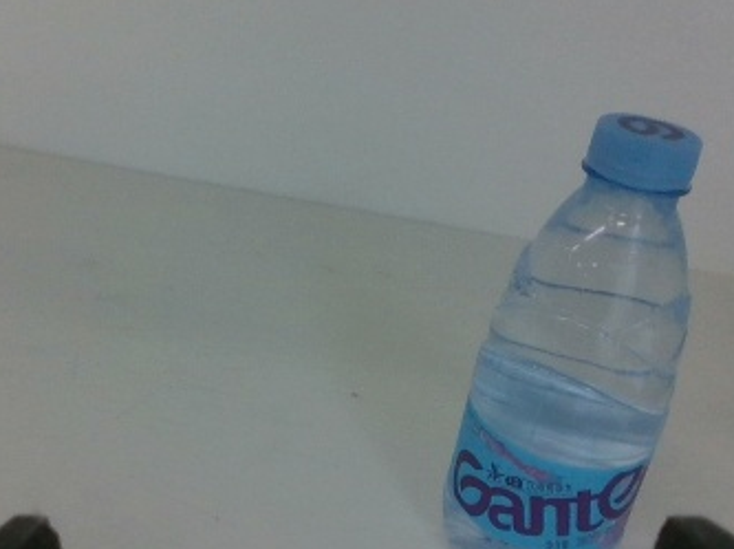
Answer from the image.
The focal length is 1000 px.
If a label said the bottle located at (583,347) is shorter than the blue cap located at (646,151), would the label be inaccurate?
Yes.
Sharing only one half of the picture, right or left, which half would mostly leave out the bottle located at (583,347)?
Left.
